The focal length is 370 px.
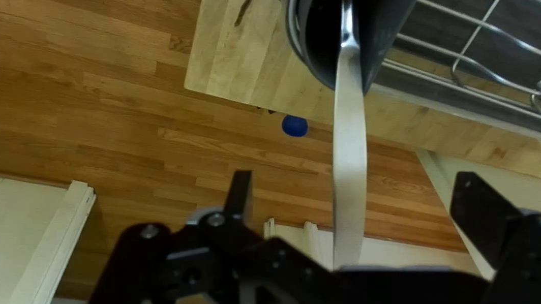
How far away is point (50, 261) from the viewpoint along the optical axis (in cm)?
142.4

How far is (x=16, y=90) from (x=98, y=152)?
37.5 centimetres

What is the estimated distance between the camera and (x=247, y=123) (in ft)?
4.988

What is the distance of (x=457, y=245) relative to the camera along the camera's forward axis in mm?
2086

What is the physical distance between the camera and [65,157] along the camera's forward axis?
1625 millimetres

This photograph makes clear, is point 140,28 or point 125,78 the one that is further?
point 125,78

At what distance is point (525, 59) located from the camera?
325 millimetres

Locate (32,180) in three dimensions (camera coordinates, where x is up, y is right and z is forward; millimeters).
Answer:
(-125, -1056, 1694)

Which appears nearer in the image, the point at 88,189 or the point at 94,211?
the point at 88,189

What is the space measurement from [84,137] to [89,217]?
50.8cm

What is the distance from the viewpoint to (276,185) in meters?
1.744

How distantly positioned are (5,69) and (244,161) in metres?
0.944

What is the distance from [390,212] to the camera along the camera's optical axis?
1886 mm

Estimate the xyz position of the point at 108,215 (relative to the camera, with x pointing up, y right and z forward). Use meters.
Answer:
(-0.310, -0.796, 1.861)

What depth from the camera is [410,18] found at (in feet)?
0.966

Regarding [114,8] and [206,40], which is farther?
[114,8]

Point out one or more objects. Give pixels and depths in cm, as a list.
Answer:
- knife (350, 138): 20.5 cm

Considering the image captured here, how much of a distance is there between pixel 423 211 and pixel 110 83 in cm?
157.2
